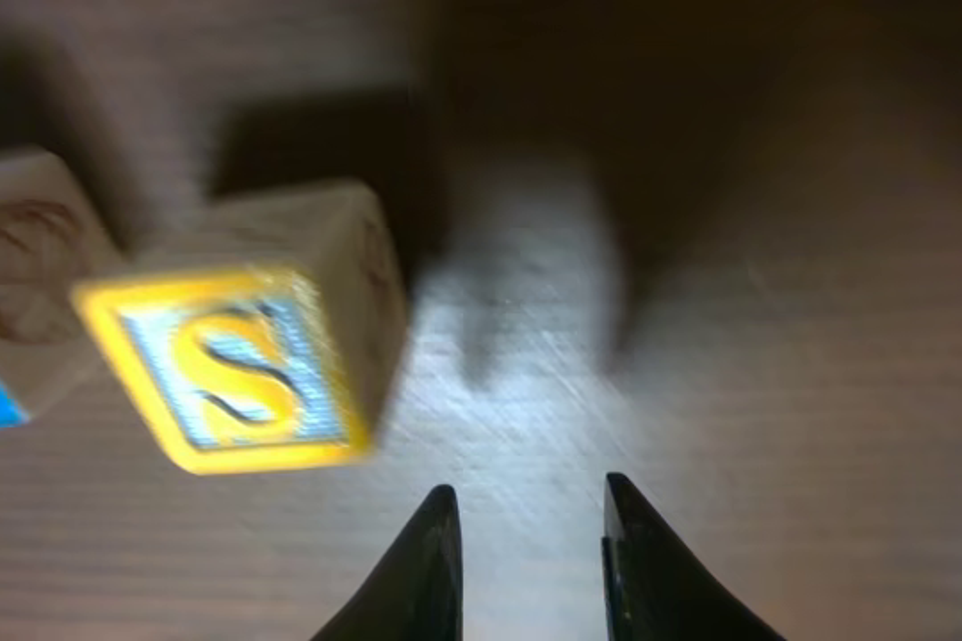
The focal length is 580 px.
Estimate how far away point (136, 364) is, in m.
0.072
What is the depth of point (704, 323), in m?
0.101
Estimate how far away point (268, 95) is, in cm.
8.4
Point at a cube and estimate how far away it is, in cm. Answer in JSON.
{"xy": [248, 330], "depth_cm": 6.9}
